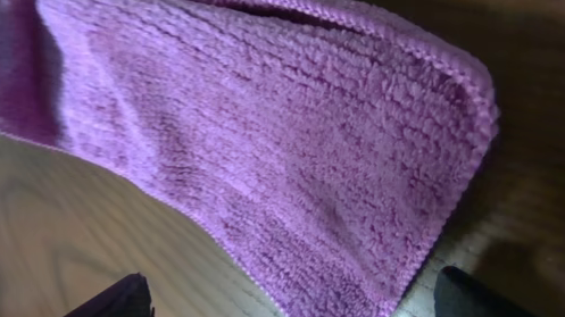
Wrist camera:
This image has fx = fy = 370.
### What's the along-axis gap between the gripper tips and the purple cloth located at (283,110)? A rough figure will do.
1 in.

